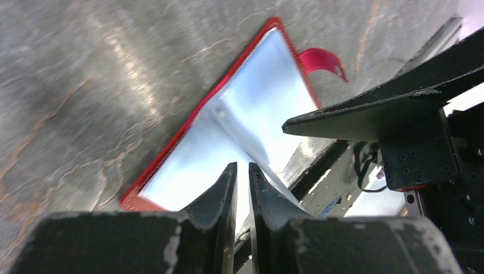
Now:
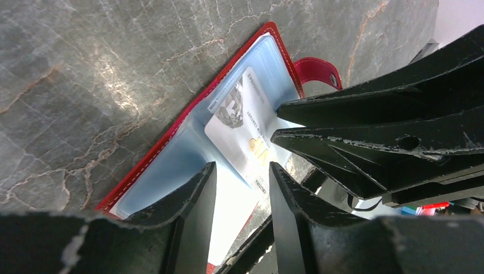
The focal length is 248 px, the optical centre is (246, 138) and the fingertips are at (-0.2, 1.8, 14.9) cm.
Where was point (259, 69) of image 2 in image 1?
[268, 62]
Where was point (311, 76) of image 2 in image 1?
[317, 66]
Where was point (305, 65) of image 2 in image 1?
[311, 56]
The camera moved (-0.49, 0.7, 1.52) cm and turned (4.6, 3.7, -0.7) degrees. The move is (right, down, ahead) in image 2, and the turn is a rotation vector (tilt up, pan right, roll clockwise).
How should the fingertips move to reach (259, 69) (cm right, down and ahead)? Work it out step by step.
Match in image 1: (268, 62)
Lens distortion: small
Corrected for the turn = (268, 62) rotated by (-4.6, -3.7, 0.7) degrees = (252, 84)
Parallax in y = 84 - 69 = 15 px
Pixels from centre = 84 - 138 = -54 px
Depth = (focal length * move down - pixels from centre * move ahead) / parallax = (248 * 0.7 - (-54) * 1.52) / 15 = (173.6 - (-82.08)) / 15 = 255.68 / 15 = 17.0 cm
Right of the camera = (x - centre x) * depth / focal length = (259 - 246) * 17.0 / 248 = 0.9 cm
Down from the camera = (y - centre y) * depth / focal length = (69 - 138) * 17.0 / 248 = -4.7 cm
Offset = (right, down, depth) - fingertips = (0.9, -4.7, 17.0) - (-0.2, 1.8, 14.9) = (1.1, -6.5, 2.1) cm
Is that point where the fingertips would close? no
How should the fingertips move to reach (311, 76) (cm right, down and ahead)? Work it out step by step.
Match in image 1: (317, 66)
Lens distortion: small
Corrected for the turn = (317, 66) rotated by (-4.6, -3.7, 0.7) degrees = (299, 89)
Parallax in y = 89 - 76 = 13 px
Pixels from centre = 89 - 138 = -49 px
Depth = (focal length * move down - pixels from centre * move ahead) / parallax = (248 * 0.7 - (-49) * 1.52) / 13 = (173.6 - (-74.48)) / 13 = 248.08 / 13 = 19.1 cm
Right of the camera = (x - centre x) * depth / focal length = (311 - 246) * 19.1 / 248 = 5.0 cm
Down from the camera = (y - centre y) * depth / focal length = (76 - 138) * 19.1 / 248 = -4.8 cm
Offset = (right, down, depth) - fingertips = (5.0, -4.8, 19.1) - (-0.2, 1.8, 14.9) = (5.2, -6.6, 4.2) cm
Is that point where the fingertips would close? no
